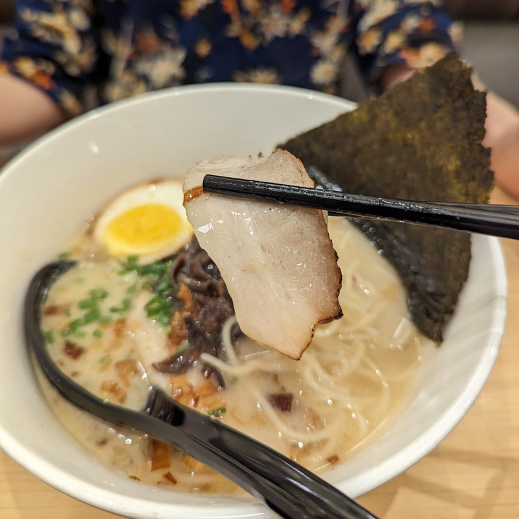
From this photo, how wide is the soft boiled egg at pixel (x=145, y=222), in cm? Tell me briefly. Looks like 4.6 cm.
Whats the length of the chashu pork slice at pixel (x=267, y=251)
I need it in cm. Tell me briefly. Around 6.5 cm long.
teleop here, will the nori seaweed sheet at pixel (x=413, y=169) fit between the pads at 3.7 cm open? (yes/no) no
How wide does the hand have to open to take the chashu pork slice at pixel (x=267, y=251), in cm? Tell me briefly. Roughly 3.7 cm.
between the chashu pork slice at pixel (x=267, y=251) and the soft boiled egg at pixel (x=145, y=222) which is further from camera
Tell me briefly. The soft boiled egg, by depth.
